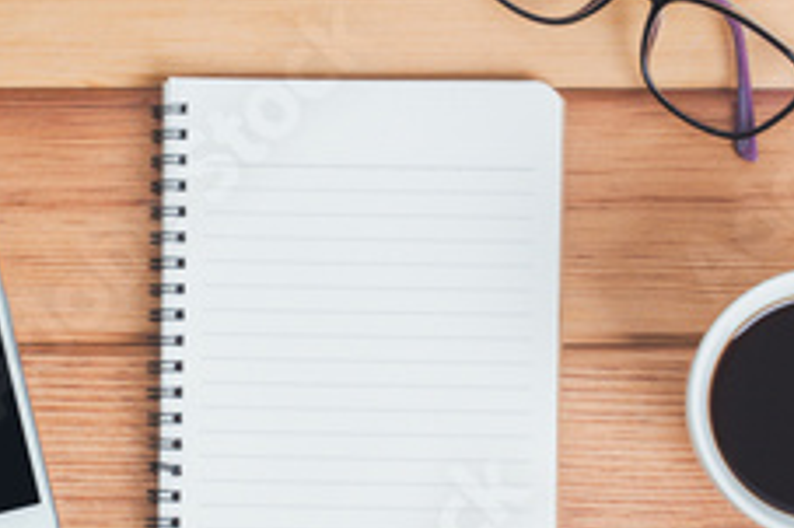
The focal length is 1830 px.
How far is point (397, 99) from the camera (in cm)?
65.1
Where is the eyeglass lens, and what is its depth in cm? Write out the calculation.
Location: (718, 68)
Opposite edges: (652, 29), (788, 106)
Span in the image = √((788 - 652)² + (106 - 29)²) = 156 px
Actual span ≈ 5.6 cm
Depth = focal length · actual span / span in the image = 1830 · 5.6 / 156 = 65.7 cm
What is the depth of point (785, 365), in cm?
61.4
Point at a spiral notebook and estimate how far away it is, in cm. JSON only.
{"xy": [355, 358], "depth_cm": 65.3}
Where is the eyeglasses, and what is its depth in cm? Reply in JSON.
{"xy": [676, 26], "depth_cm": 65.7}
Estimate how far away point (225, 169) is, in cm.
65.0
